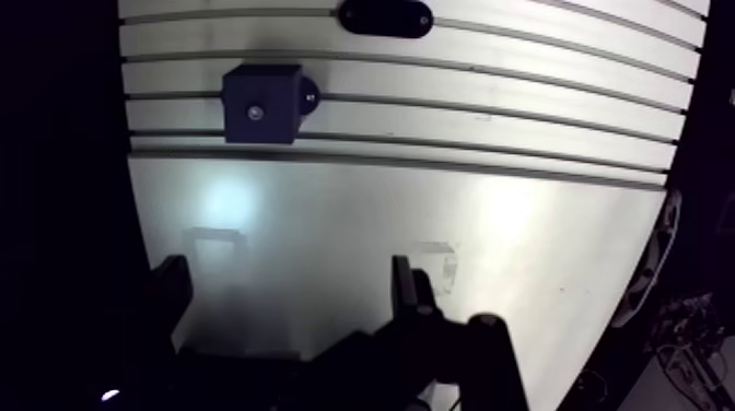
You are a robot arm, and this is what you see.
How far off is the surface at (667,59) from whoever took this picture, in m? About 0.440 m from the camera.
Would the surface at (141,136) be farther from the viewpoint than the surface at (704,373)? No.
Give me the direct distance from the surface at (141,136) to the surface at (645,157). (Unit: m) About 0.718 m apart.
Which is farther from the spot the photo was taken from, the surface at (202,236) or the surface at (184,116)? The surface at (202,236) is deeper.
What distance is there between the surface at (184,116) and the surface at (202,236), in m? It comes to 0.172 m.
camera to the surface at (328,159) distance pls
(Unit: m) It's 0.515 m away.
